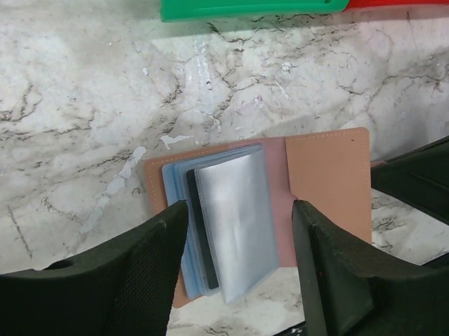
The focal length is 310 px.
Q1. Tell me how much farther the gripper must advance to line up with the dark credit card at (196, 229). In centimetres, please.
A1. 1.2 centimetres

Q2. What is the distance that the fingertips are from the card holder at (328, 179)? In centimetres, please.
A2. 9.5 centimetres

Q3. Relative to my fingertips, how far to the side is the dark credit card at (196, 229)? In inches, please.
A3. left 1.1 inches

